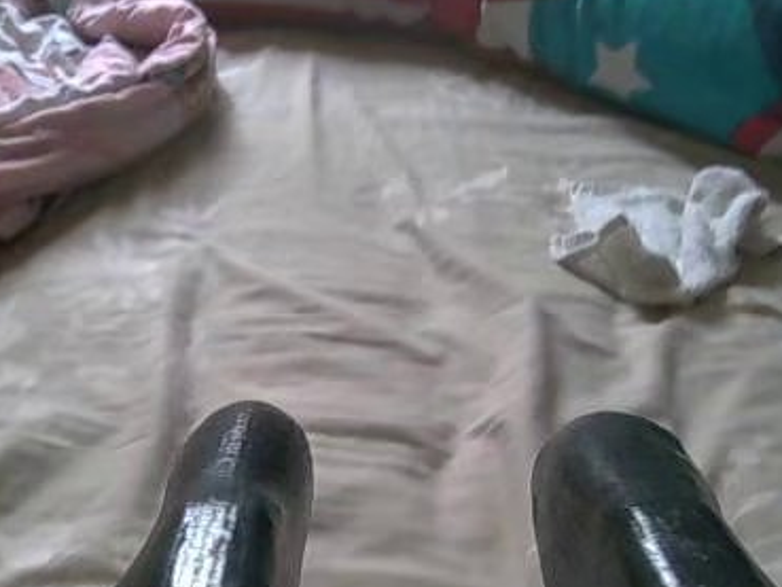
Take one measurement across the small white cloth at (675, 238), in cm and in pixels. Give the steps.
Actual size ~ 16.6 cm
Endpoints: (551, 253), (762, 228)
Size in pixels = sqrt((762 - 551)**2 + (253 - 228)**2) = 212 px
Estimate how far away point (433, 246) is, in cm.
62.2
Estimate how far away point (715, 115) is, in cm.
72.6
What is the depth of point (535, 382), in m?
0.495
